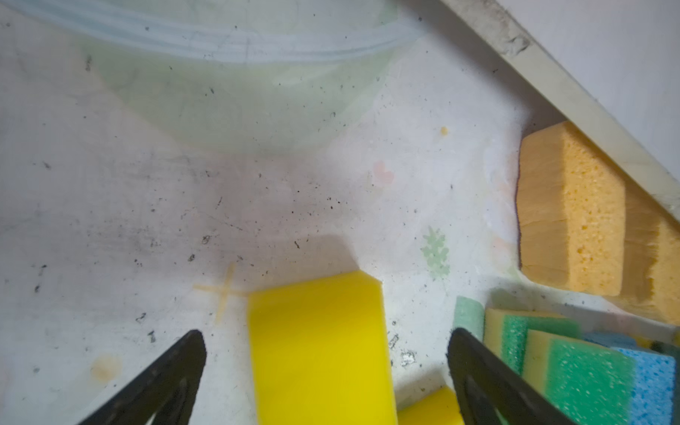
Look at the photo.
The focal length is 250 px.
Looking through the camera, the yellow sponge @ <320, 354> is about 129 mm away.
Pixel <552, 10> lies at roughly 129 mm from the camera.
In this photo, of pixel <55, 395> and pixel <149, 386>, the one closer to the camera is pixel <149, 386>.
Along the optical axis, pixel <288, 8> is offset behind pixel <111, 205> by 29 mm.
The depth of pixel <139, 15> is 128 mm.
